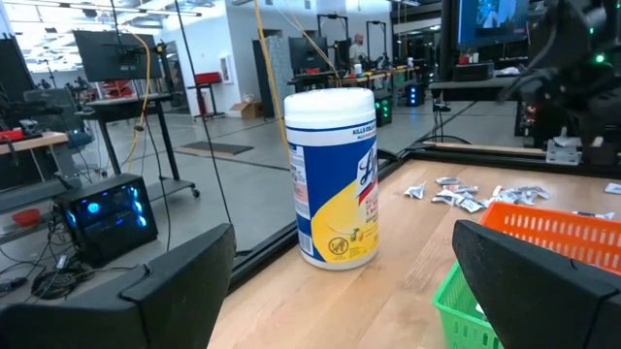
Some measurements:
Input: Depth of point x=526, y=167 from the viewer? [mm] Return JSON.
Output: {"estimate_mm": 637}
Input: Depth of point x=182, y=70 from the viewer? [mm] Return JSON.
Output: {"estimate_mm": 4978}
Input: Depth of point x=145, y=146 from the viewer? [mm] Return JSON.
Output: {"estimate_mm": 3695}
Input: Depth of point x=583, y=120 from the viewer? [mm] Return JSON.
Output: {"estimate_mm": 442}
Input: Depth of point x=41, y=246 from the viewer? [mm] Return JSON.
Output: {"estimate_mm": 2101}
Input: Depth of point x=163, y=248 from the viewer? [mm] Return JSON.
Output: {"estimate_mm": 1984}
